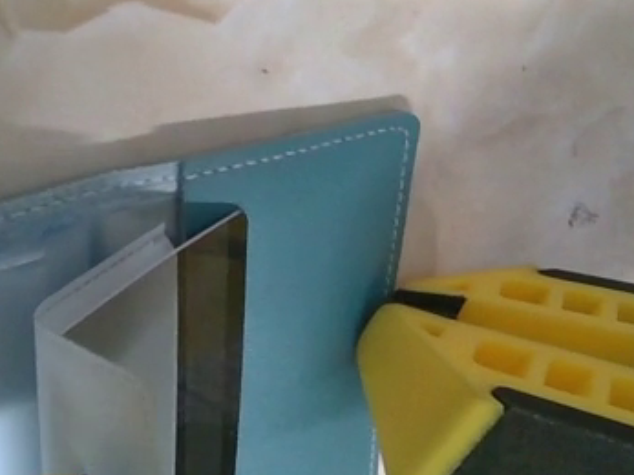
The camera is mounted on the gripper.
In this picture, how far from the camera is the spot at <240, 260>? 0.135 m
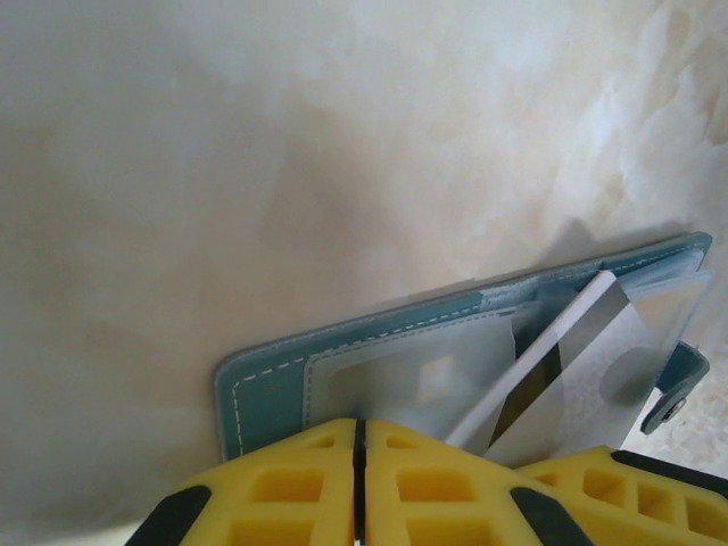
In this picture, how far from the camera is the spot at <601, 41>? 0.086 m
